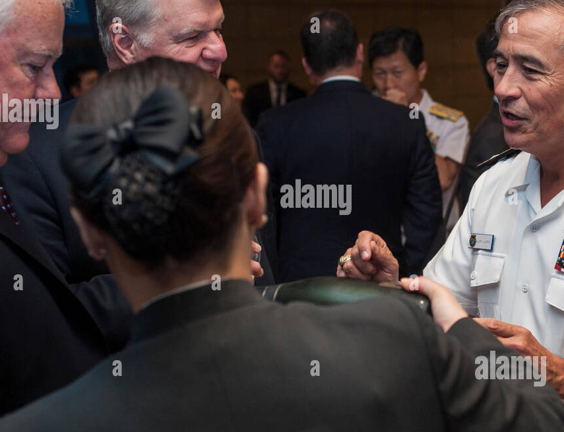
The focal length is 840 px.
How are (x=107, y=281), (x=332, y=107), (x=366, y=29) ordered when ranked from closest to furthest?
1. (x=107, y=281)
2. (x=332, y=107)
3. (x=366, y=29)

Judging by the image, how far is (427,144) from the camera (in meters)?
3.69

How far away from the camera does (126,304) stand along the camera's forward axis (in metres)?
1.69

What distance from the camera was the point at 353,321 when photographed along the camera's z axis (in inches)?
38.5

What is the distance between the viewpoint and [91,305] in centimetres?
168

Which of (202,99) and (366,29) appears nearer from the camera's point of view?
(202,99)

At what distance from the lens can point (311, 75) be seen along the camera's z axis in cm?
383

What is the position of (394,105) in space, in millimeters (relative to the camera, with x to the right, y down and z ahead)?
(492, -486, 3678)

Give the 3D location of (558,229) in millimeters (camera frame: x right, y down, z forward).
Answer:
(582, 29, 1748)

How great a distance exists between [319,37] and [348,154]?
1.81 ft

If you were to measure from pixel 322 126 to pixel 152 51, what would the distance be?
5.34ft

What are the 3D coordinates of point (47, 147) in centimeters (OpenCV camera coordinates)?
(-50, -15, 182)

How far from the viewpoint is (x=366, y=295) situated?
43.5 inches

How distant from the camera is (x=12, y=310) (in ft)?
4.15

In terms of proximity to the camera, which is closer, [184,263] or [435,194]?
[184,263]

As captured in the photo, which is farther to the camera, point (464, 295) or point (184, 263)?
point (464, 295)

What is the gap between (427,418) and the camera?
0.97 metres

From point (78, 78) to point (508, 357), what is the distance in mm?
5863

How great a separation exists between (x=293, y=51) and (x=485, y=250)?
838 cm

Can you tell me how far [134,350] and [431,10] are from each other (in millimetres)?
10020

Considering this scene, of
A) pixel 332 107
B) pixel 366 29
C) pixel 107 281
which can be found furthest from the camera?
pixel 366 29

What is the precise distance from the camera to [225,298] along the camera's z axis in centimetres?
96

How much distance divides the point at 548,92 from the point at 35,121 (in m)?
1.02
